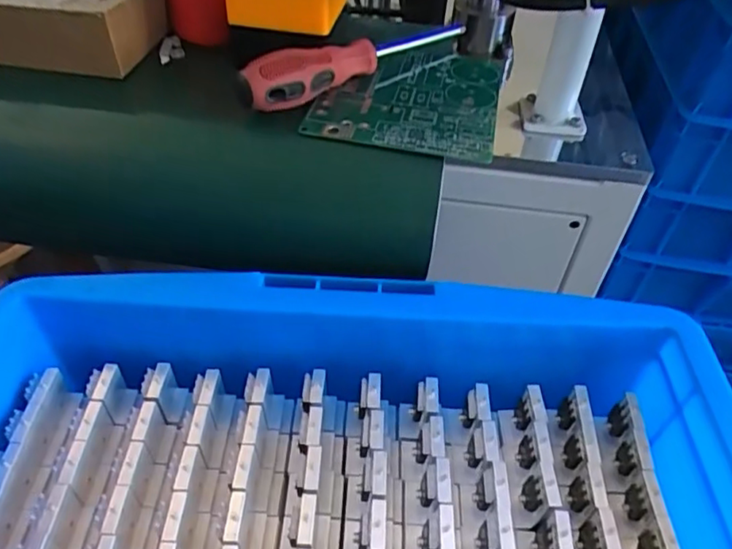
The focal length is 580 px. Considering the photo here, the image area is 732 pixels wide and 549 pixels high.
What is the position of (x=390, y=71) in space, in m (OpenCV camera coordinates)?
(0.019, -0.159, 0.456)

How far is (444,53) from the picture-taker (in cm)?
49.2

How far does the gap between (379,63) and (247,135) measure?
5.16 inches

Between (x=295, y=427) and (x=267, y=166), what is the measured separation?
169 mm

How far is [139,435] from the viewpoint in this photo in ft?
1.091

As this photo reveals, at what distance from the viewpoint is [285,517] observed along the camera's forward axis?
32.7 centimetres

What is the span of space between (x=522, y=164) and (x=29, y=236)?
0.415 meters

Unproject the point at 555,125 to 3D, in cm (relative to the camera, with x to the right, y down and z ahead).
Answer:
(18.9, -14.9, 58.4)

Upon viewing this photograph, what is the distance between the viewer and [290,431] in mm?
367

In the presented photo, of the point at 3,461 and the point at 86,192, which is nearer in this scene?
the point at 3,461

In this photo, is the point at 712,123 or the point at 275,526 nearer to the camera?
the point at 275,526

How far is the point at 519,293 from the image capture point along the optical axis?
0.359 metres

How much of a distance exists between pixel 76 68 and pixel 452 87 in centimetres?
27.0

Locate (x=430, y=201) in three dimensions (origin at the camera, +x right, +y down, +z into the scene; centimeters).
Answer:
(4.2, -4.6, 37.4)

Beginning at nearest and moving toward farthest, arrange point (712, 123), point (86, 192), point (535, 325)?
point (535, 325), point (86, 192), point (712, 123)

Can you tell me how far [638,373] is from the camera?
374 mm

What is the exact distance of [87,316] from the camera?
1.176 feet

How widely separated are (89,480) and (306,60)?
0.290 meters

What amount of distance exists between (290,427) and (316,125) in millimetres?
195

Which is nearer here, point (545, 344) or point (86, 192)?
point (545, 344)

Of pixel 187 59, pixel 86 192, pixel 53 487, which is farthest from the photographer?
pixel 187 59

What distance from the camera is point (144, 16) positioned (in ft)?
1.452

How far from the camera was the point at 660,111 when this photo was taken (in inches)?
31.95
